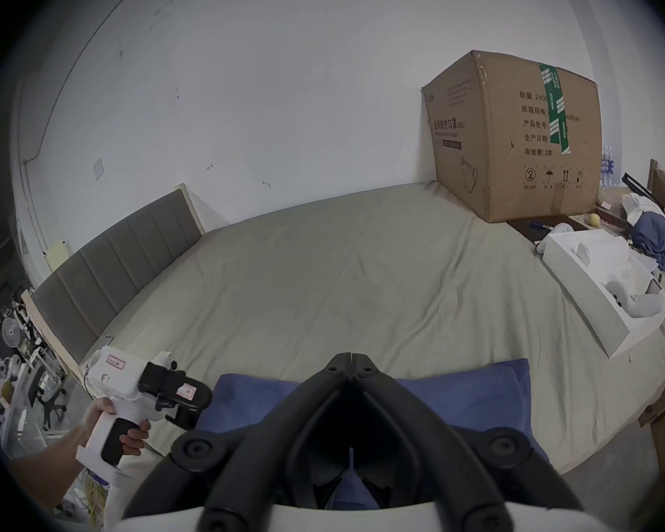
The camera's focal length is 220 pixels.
(1) Judging from the image, how far is the surface at (523, 160) from the surface at (351, 203) (millimeters)?
Solution: Approximately 717 millimeters.
(2) Can you measure the surface at (424, 332) to the surface at (190, 155) (millimeters)?
Solution: Approximately 1570 millimeters.
(3) how far away is the surface at (351, 203) from the camera in this shot
In millimeters, please.
Solution: Approximately 979 millimeters.
